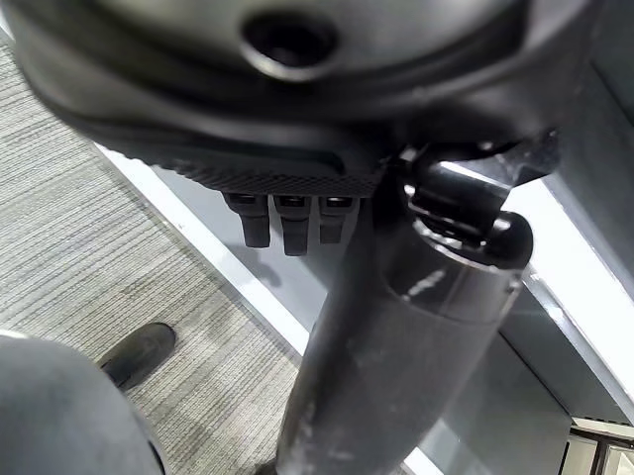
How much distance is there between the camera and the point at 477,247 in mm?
62

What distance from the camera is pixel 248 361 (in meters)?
0.54

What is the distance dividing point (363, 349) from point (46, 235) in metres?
0.61

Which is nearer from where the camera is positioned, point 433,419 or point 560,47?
point 560,47

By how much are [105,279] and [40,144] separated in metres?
0.26

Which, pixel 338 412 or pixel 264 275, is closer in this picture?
pixel 338 412

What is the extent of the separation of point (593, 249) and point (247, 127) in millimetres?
176

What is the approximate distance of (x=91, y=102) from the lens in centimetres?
5.0

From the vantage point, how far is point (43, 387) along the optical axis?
0.07m

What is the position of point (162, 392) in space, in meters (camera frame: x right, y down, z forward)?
(-0.275, 0.234, 0.490)

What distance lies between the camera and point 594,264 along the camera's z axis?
0.496 ft

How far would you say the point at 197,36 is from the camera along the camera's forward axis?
0.04m

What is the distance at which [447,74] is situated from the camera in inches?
1.82

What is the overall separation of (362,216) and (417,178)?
17mm

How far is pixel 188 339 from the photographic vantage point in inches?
20.31

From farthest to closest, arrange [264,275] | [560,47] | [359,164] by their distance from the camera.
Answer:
[264,275]
[359,164]
[560,47]

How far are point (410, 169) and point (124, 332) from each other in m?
0.57

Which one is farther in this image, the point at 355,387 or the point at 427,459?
the point at 427,459

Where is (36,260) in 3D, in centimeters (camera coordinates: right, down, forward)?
(-45.9, 1.8, 46.3)

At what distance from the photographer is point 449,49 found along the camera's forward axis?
0.04m

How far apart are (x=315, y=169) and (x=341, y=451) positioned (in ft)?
0.26

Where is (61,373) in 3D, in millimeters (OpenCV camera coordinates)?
(-64, 30, 71)

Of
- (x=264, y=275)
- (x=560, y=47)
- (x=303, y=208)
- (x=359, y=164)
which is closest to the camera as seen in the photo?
(x=560, y=47)
